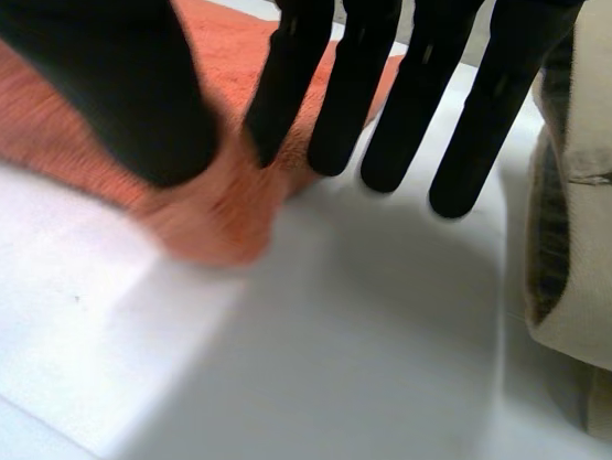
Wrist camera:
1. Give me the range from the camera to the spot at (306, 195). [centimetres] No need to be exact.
17 centimetres
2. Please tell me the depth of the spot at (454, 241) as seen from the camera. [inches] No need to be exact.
7 inches
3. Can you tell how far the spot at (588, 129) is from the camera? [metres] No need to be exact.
0.11 metres
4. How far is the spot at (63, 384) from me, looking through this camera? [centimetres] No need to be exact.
10 centimetres
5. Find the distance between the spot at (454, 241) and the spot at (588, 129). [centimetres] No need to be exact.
7 centimetres
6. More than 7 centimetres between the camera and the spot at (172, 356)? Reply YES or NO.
YES
